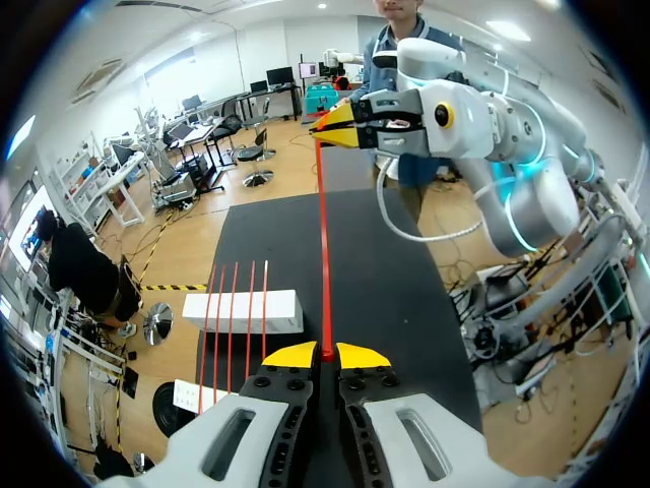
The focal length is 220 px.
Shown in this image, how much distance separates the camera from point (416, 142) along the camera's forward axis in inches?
7.93

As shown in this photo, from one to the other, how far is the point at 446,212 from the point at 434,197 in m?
0.24

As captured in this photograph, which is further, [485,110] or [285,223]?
[285,223]

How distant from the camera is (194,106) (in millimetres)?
3500

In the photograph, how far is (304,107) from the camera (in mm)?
1543

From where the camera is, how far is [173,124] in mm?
3252

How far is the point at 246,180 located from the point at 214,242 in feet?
3.15

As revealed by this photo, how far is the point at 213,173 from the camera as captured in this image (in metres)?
2.57

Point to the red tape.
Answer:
(325, 233)

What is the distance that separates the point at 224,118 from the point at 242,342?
2753 mm

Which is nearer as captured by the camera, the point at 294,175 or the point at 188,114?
the point at 294,175

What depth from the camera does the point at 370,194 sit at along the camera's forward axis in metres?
0.80

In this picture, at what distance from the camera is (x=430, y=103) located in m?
0.16

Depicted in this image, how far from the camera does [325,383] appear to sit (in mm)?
410

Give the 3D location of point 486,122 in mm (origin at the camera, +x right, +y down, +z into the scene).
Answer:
(152, -125, 137)

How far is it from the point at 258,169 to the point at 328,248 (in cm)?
240.9

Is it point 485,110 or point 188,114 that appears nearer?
point 485,110

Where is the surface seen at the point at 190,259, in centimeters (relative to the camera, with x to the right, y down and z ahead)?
(-127.0, 7.2, 166.3)
